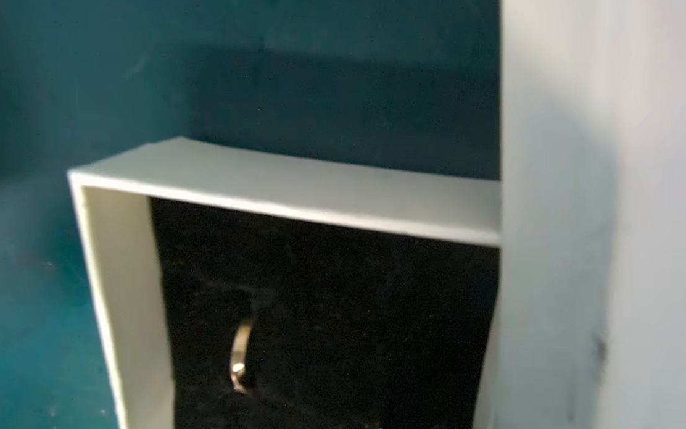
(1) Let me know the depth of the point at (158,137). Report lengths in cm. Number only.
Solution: 11.6
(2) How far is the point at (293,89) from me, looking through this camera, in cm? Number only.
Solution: 10.2
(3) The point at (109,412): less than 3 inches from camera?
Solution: No
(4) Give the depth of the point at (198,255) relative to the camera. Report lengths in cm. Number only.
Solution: 10.3
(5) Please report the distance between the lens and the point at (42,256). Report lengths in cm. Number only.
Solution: 13.8
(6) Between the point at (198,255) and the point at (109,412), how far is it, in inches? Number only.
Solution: 3.4
